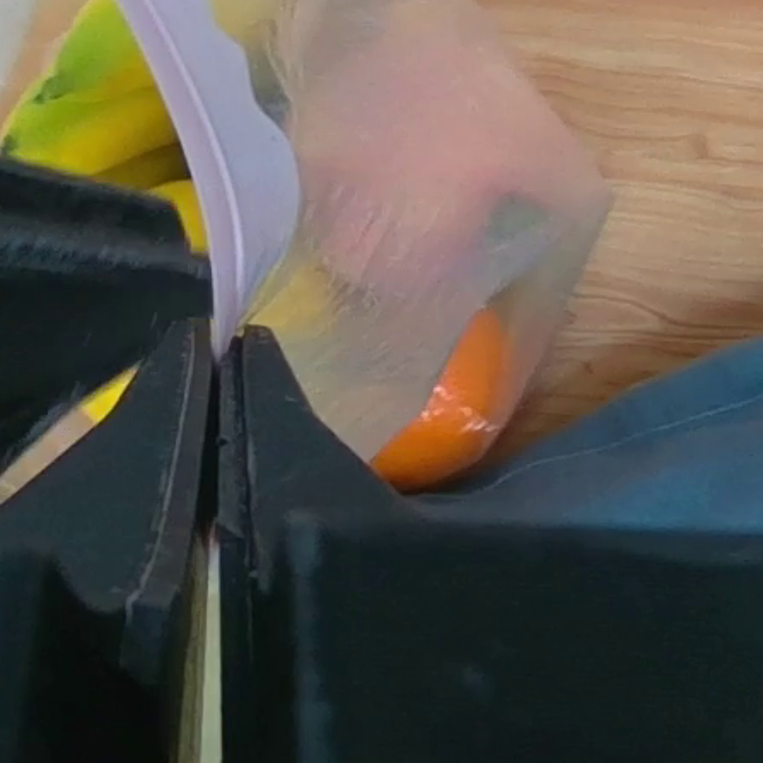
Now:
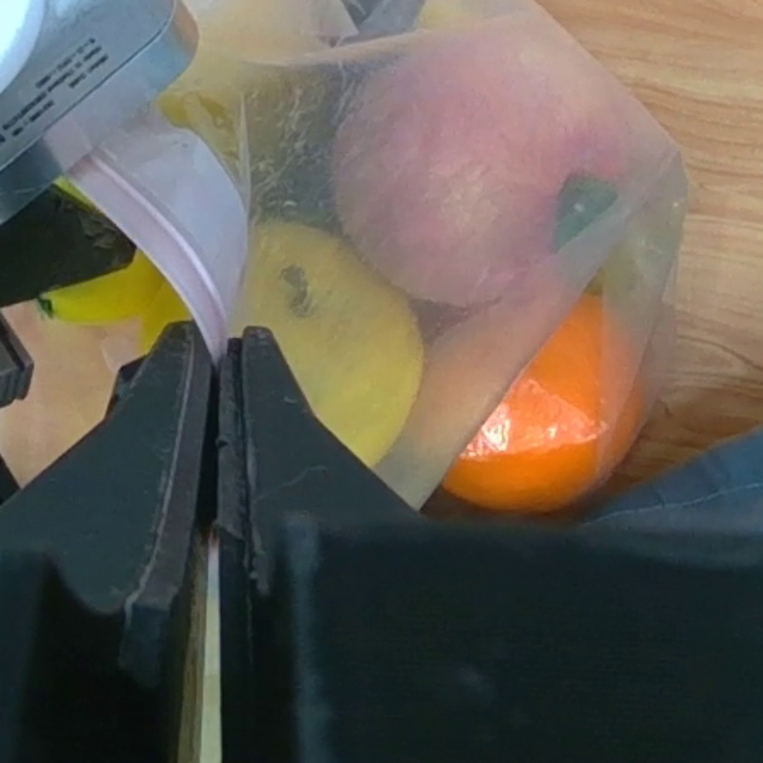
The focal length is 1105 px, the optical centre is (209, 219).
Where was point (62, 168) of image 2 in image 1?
moved
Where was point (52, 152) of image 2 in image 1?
moved
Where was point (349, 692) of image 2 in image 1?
on the gripper
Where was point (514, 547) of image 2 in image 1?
on the gripper
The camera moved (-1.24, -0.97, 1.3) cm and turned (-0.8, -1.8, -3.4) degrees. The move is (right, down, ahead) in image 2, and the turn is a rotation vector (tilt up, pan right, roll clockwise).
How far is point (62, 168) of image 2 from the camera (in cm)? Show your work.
In image 1: it moved, so can't triangulate
Estimated depth ≈ 16.1 cm
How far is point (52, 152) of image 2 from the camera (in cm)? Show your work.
In image 1: it moved, so can't triangulate
Estimated depth ≈ 15.6 cm
